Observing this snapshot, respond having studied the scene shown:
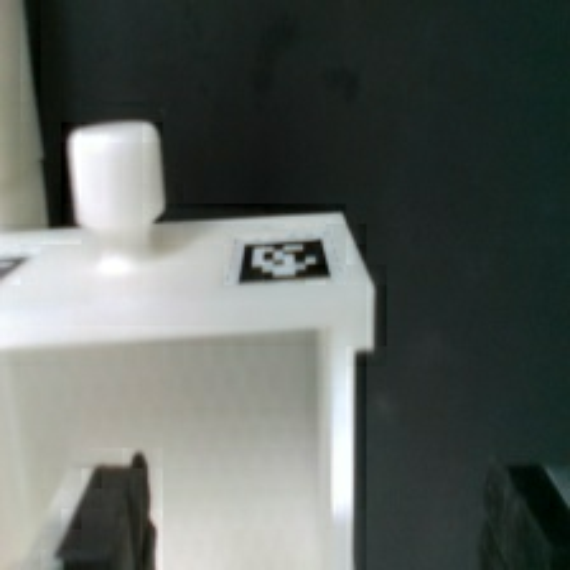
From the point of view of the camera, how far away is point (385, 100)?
166 mm

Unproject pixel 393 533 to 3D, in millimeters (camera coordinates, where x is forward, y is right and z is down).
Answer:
(201, 52, 71)

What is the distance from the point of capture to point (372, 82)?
0.164 metres

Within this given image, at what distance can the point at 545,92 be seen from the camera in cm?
16.7

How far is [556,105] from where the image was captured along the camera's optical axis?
168 millimetres

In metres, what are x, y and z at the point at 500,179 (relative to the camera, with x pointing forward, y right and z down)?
(0.173, 0.090, -0.024)

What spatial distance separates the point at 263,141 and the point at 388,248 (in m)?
0.060

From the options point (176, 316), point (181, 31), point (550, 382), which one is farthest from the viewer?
point (550, 382)

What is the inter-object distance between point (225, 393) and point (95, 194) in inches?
2.38

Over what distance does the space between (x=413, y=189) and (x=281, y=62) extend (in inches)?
2.51

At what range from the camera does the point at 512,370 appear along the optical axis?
0.617 ft

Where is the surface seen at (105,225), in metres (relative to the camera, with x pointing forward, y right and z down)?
(0.089, -0.040, -0.007)

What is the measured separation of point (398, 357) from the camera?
0.609 ft

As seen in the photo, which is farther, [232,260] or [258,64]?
[258,64]

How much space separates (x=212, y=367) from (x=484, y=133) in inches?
4.89

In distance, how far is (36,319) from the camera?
3.10 inches

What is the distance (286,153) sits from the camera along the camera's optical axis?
0.168m

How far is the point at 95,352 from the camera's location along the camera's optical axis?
0.131 metres

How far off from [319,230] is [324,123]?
6.5cm

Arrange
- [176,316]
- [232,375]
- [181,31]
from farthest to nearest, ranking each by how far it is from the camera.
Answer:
[181,31] > [232,375] > [176,316]

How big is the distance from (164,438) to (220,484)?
2.1 centimetres

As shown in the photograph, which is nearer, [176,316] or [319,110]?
[176,316]

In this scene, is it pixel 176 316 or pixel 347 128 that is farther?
pixel 347 128
